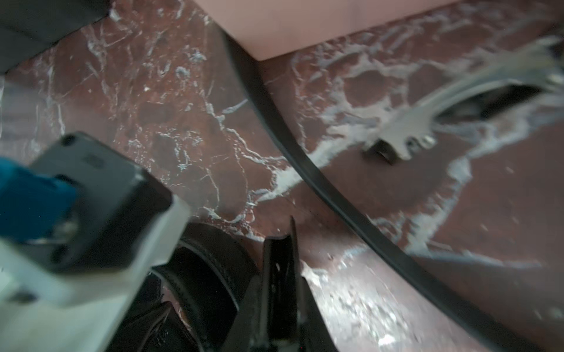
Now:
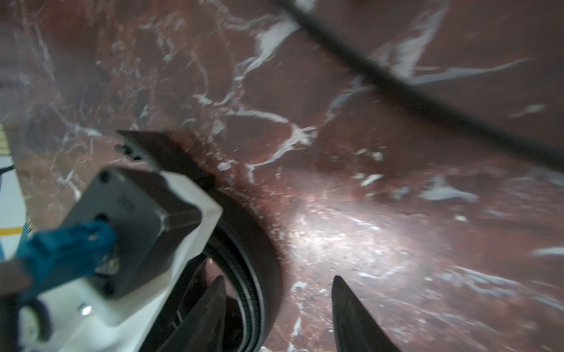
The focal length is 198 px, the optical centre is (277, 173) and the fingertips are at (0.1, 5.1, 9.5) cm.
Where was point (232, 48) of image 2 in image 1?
[247, 176]
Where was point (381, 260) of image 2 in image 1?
out of view
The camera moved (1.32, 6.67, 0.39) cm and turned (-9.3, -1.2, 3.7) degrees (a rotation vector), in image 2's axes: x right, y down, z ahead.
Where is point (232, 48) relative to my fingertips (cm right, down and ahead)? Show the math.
Match in image 1: (247, 176)
Lens distortion: small, but non-square pixels can throw off triangulation
Estimated depth ~ 15.0 cm
Right of the camera ~ -3.4 cm
Down from the camera ~ -8.8 cm
Offset = (right, down, depth) - fingertips = (-3.4, -8.8, 15.0) - (0.1, 5.1, 9.5) = (-3.5, -13.9, 5.5) cm
Between the fingers? no
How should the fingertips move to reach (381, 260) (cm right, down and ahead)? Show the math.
Match in image 1: out of view, so can't triangulate
Estimated depth ~ 13.7 cm
Right of the camera ~ 7.2 cm
Down from the camera ~ 5.6 cm
Offset = (right, down, depth) - fingertips = (7.2, 5.6, 13.7) - (0.1, 5.1, 9.5) = (7.1, 0.5, 4.2) cm
Between the fingers? no
